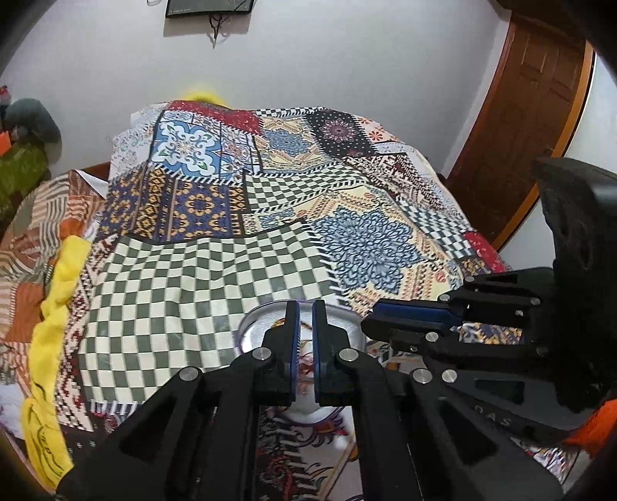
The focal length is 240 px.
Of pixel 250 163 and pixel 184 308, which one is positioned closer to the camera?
pixel 184 308

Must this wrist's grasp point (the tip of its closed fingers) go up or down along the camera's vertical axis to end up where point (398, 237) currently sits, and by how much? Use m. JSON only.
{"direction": "up", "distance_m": 0.049}

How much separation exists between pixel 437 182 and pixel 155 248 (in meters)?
0.628

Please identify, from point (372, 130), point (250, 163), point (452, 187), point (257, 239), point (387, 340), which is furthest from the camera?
point (452, 187)

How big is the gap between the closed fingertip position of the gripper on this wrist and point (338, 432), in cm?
11.1

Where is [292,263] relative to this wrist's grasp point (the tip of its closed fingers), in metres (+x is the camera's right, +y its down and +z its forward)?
(-0.017, -0.020, 0.110)

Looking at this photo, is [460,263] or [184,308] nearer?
[184,308]

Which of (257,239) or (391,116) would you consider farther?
(391,116)

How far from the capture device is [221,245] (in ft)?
0.872

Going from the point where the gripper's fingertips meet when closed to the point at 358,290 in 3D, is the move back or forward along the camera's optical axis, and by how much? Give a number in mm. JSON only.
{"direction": "forward", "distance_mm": 105}

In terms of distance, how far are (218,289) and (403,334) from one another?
0.542ft

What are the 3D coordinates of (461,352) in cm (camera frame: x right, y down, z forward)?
(7.2, 4.9, 8.7)

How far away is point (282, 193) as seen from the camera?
37.9 centimetres

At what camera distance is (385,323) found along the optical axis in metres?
0.129

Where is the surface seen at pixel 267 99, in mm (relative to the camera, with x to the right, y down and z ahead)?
(-223, -802, 1078)

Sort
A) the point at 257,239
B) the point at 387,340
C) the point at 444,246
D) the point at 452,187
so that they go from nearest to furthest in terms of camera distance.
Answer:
the point at 387,340
the point at 257,239
the point at 444,246
the point at 452,187

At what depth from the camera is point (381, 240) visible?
0.286m

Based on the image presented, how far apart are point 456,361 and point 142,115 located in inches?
24.90

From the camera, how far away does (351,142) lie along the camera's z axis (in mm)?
586

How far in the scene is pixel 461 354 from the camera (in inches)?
3.38

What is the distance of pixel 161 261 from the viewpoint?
21.7cm

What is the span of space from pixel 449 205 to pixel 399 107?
4.075 ft

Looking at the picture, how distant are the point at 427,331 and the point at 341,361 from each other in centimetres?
6.5

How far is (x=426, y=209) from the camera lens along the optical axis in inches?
16.72

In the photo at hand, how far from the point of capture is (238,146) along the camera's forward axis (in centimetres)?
43.1

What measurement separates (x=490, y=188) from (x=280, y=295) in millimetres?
2031

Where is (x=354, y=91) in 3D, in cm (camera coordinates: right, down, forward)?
(26.9, -94.4, 117.7)
